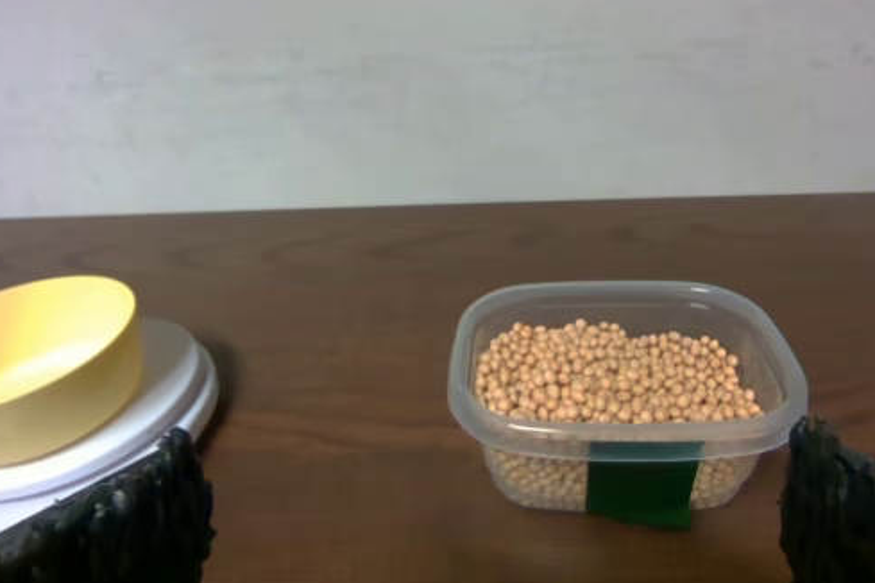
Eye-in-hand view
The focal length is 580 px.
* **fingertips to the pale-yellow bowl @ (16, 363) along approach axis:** 20.8 cm
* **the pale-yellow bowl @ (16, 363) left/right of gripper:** left
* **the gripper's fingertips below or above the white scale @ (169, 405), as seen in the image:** below
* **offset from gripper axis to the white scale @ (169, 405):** left 17.5 cm, down 12.1 cm
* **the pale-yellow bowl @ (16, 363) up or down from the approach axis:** down
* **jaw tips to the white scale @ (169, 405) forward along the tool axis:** 18.8 cm
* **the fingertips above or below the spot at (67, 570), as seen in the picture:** above
